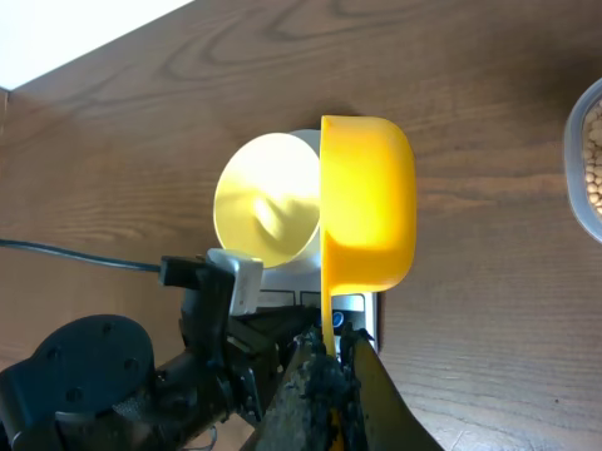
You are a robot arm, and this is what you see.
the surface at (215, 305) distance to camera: 28.7 centimeters
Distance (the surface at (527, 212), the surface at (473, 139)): 7.8 centimeters
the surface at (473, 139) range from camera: 34.5 centimeters
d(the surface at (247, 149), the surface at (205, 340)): 17.0 centimeters
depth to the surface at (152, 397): 23.2 centimeters
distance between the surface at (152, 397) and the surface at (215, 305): 7.3 centimeters
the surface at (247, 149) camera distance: 37.2 centimeters
